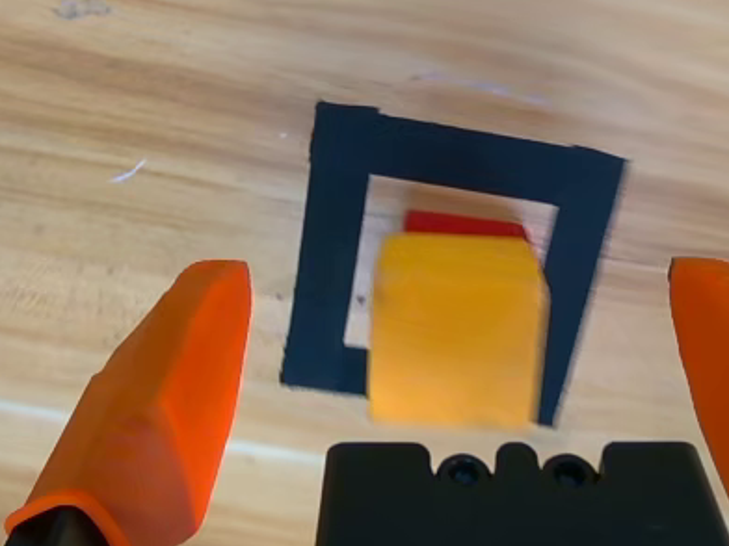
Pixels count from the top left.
How far away does the yellow cube at column 458, row 329 sit from the point where this was shot? Give it in cm. Reply in plain English.
Seen from the camera, the yellow cube at column 458, row 329 lies at a depth of 16.9 centimeters.
how far apart point column 501, row 110 and the yellow cube at column 458, row 329
Give it in cm. Reply in plain English.
The direct distance between point column 501, row 110 and the yellow cube at column 458, row 329 works out to 9.1 centimeters.
the depth at point column 482, row 26? Give it in cm. Reply in plain English.
The picture puts point column 482, row 26 at a depth of 22.1 centimeters.
Which one is deeper in the image, point column 605, row 197 or point column 506, row 468? Reply in plain English.
Out of point column 506, row 468 and point column 605, row 197, the one further from the camera is point column 605, row 197.
